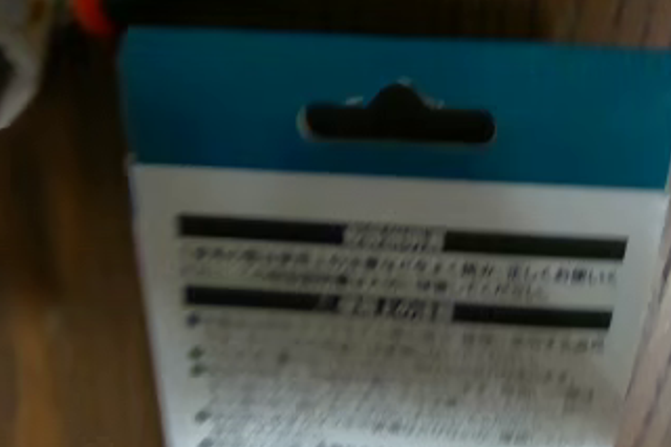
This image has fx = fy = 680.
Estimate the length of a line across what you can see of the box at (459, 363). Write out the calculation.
True span ≈ 7.5 cm
Endpoints: (156, 363), (632, 363)
Span in the image = 632 − 156 = 476 px
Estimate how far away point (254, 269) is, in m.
0.101
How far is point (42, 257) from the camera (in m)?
0.129
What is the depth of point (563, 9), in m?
0.103
